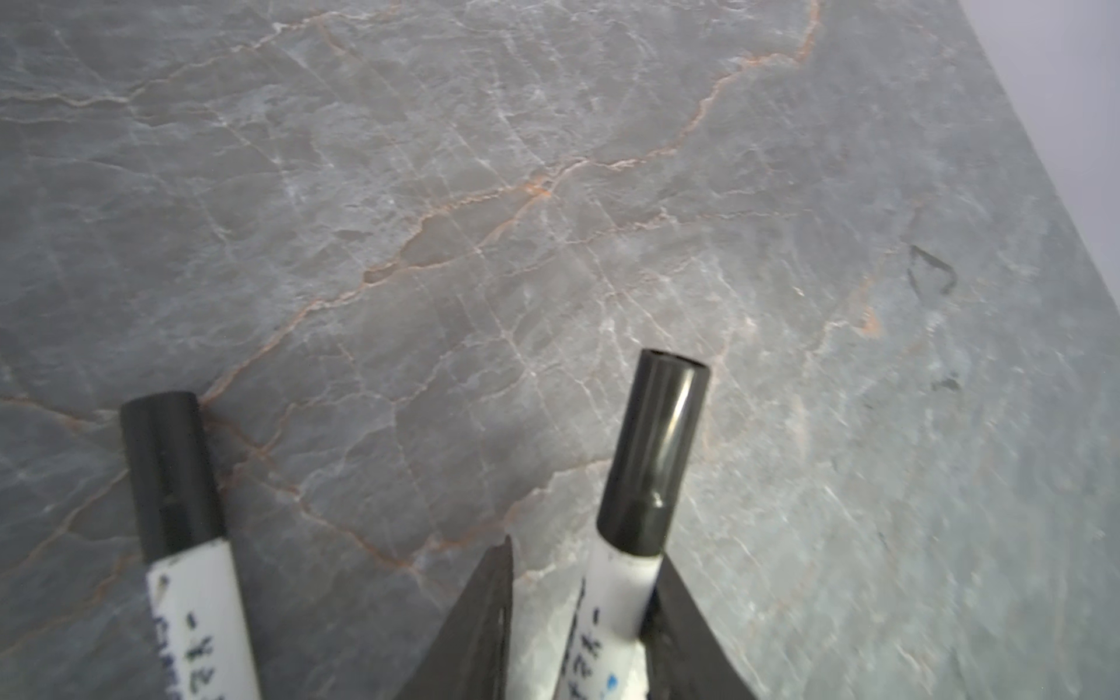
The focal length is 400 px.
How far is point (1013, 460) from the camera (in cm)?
22.1
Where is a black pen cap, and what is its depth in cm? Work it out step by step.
Location: (671, 377)
Opposite edges: (626, 552), (677, 355)
Size in pixels = √((677 - 626)² + (552 - 355)²) = 203 px
Actual size ≈ 3.4 cm
Distance = focal length · actual size / size in pixels = 400 · 3.4 / 203 = 6.7 cm
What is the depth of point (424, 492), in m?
0.12
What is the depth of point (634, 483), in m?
0.07
